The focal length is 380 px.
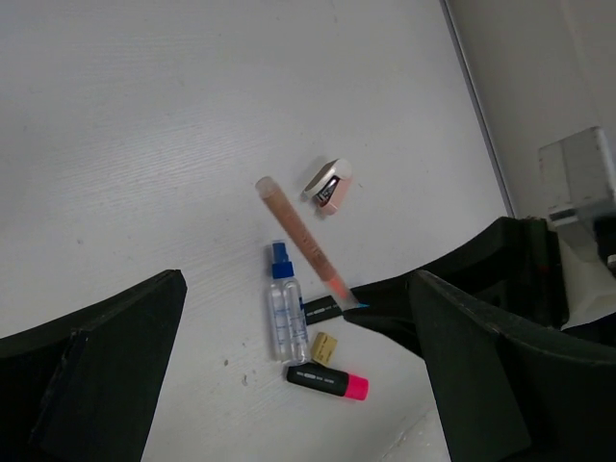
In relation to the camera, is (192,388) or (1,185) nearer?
(1,185)

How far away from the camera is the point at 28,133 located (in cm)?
30.4

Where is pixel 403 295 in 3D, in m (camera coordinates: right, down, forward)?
(0.059, 0.037, 0.239)

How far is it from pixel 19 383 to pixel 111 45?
1.214 feet

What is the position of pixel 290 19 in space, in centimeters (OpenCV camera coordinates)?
(-2.5, -26.9, 46.3)

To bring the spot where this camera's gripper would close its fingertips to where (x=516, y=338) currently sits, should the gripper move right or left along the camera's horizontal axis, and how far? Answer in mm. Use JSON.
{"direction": "right", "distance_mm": 49}

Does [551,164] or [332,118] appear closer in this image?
[551,164]

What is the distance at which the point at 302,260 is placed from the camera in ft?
1.416

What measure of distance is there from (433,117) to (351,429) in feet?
1.535

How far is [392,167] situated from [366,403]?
0.312 metres

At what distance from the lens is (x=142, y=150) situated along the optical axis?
0.351 meters

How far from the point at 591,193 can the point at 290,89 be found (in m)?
0.377

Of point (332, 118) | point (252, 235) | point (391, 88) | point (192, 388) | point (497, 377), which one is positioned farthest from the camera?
point (391, 88)

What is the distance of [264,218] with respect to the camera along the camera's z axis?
1.348 ft

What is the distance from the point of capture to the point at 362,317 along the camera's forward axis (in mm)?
246

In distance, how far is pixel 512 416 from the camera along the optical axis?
7.5cm

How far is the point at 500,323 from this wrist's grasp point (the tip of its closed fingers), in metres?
0.079

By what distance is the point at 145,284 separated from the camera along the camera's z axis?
0.124 meters

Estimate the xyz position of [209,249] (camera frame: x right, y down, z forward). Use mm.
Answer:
(-101, 13, 374)

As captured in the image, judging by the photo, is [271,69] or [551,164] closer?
[551,164]

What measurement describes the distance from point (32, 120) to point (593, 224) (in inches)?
15.09

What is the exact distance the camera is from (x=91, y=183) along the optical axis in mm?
325

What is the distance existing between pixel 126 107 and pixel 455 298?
1.143 ft

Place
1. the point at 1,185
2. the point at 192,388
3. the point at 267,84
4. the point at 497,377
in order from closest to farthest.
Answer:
the point at 497,377 < the point at 1,185 < the point at 192,388 < the point at 267,84

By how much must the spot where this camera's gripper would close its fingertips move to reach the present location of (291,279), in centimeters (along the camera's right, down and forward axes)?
(-1.5, 2.9, 25.0)

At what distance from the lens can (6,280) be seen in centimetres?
28.6

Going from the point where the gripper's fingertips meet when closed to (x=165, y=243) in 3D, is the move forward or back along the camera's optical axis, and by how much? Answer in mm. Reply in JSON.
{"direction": "forward", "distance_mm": 203}
